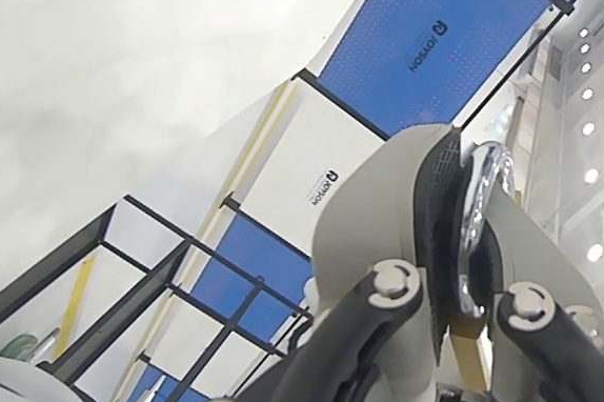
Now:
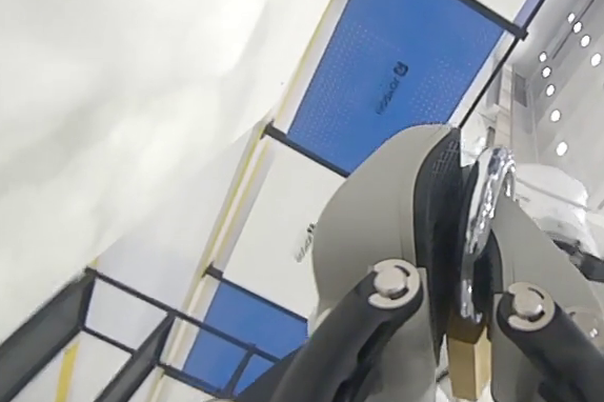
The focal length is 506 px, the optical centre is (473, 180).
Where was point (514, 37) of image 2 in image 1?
[558, 11]
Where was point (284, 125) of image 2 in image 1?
[317, 69]
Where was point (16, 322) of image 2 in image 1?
[39, 256]
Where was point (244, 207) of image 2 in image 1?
[268, 145]
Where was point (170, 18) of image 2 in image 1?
out of view
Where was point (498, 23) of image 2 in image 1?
out of view
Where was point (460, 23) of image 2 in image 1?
out of view
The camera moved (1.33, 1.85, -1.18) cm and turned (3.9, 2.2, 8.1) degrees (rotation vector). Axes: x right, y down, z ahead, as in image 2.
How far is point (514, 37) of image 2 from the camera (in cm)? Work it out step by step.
Match in image 1: (558, 11)
Lens distortion: small
Without the rotation = (558, 11) rotated by (-3.9, -2.2, -8.1) degrees = (515, 41)
Disparity in y = 41 - 37 = 4 px, too small to triangulate
Depth by eye: about 306.1 cm
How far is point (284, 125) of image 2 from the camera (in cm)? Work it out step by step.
Match in image 1: (317, 69)
Lens distortion: small
Without the rotation = (317, 69) rotated by (-3.9, -2.2, -8.1) degrees = (286, 128)
Disparity in y = 128 - 125 = 3 px, too small to triangulate
Depth by eye: about 359.0 cm
